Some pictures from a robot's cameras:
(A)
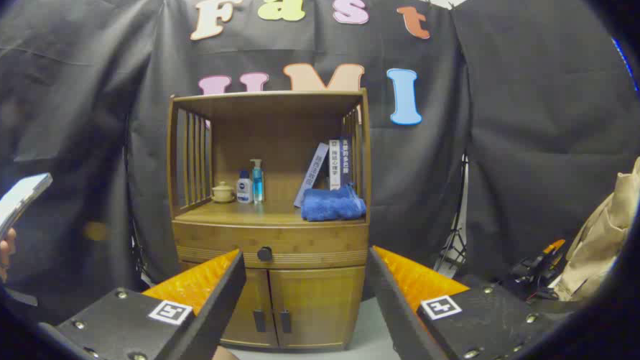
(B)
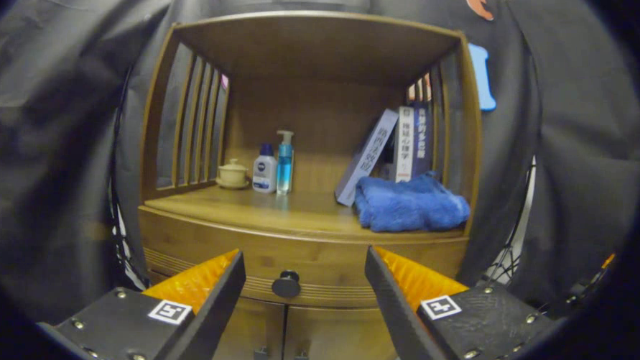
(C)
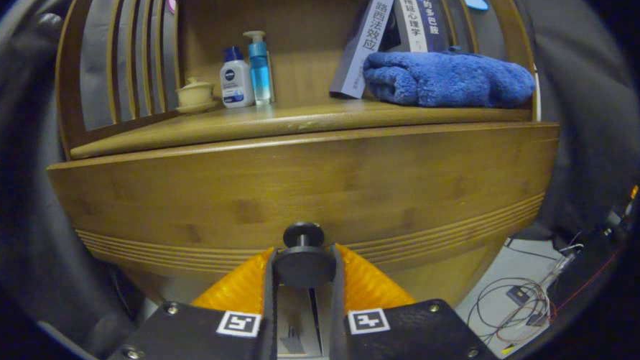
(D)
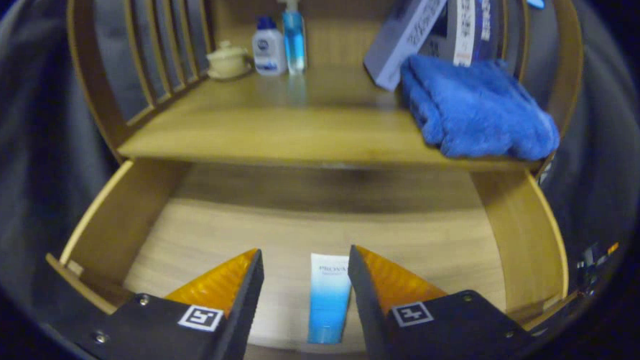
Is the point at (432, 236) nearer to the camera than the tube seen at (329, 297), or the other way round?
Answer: The tube seen at (329, 297)
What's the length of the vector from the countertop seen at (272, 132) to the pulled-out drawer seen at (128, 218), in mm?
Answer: 231 millimetres
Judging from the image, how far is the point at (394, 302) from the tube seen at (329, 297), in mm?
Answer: 154 millimetres
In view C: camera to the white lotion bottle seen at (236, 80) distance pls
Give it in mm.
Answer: 383 millimetres
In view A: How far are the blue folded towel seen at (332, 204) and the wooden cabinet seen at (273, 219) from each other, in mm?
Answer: 172 millimetres
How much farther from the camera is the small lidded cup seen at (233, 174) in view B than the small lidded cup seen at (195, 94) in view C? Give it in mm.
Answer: 200 millimetres
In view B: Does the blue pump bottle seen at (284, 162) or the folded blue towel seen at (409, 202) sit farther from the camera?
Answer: The blue pump bottle
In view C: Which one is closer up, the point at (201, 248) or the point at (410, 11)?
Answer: The point at (201, 248)
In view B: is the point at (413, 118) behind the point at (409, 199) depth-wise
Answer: Yes
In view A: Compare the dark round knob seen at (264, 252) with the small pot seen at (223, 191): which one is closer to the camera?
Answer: The dark round knob
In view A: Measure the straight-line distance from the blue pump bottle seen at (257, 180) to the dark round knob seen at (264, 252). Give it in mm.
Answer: 392 millimetres
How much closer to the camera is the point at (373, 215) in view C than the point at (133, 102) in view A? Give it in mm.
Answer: 551 millimetres
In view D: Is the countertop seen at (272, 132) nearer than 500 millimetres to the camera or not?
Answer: Yes
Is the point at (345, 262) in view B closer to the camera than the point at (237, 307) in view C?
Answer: No
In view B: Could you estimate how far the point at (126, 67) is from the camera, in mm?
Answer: 496 millimetres
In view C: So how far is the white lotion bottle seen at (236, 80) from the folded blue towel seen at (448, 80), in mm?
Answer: 366 millimetres
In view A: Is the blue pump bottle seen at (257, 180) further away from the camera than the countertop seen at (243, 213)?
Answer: Yes
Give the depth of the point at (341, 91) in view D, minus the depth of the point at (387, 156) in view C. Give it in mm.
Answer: 173 millimetres
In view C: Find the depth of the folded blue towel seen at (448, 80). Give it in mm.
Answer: 161 millimetres
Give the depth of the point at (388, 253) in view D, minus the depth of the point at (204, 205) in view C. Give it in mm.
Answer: 95 millimetres
